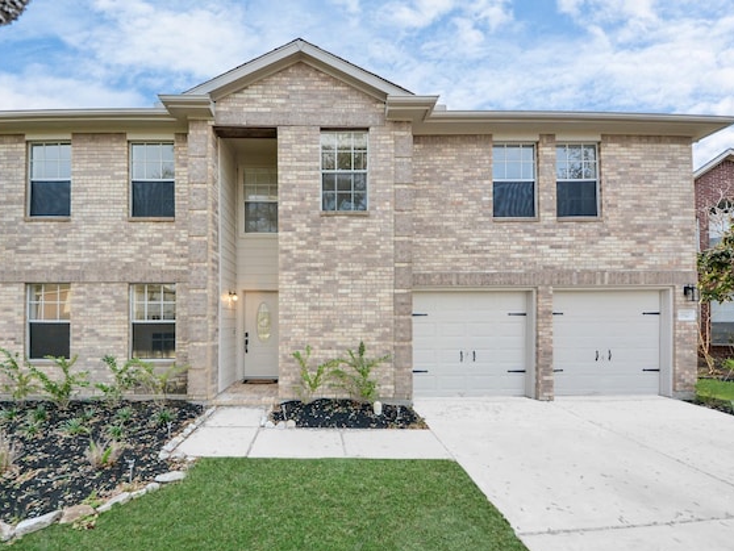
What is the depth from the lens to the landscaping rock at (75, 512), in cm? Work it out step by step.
Edges: (58, 521), (95, 510)
True size parallel to the image plane ≈ 35.5 cm
Size in pixels = √((95 - 58)² + (521 - 510)²) = 39 px
Focal length ≈ 370 px
Distance = focal length · true size / size in pixels = 370 · 35.5 / 39 = 336.8 cm
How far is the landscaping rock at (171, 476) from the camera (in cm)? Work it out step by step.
Edges: (153, 480), (185, 473)
True size parallel to the image plane ≈ 36.1 cm
Size in pixels = √((185 - 153)² + (480 - 473)²) = 33 px
Distance = focal length · true size / size in pixels = 370 · 36.1 / 33 = 404.8 cm
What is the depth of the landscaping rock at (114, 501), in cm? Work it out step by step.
Edges: (96, 510), (132, 494)
True size parallel to the image plane ≈ 38.2 cm
Size in pixels = √((132 - 96)² + (510 - 494)²) = 39 px
Distance = focal length · true size / size in pixels = 370 · 38.2 / 39 = 362.4 cm
